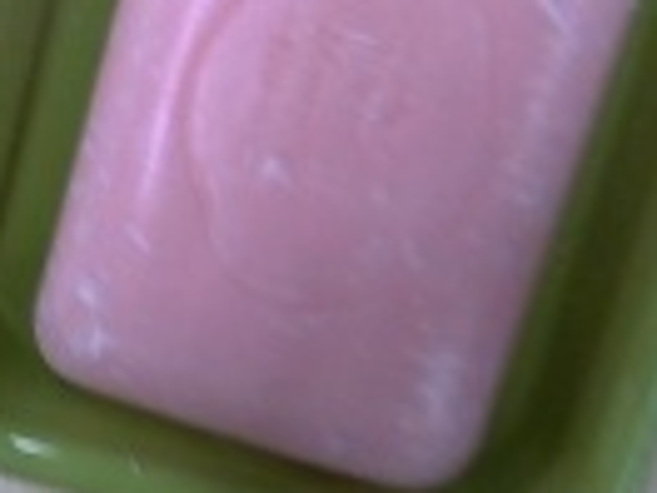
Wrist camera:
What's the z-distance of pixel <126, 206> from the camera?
112 millimeters.

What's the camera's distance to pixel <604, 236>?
137 millimeters.

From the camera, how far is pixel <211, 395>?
116 millimeters.

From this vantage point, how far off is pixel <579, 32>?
112 millimeters.

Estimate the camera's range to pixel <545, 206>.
115 millimeters.

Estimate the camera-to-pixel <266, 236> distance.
113 millimeters.

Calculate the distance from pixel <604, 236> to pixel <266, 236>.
46 millimeters.

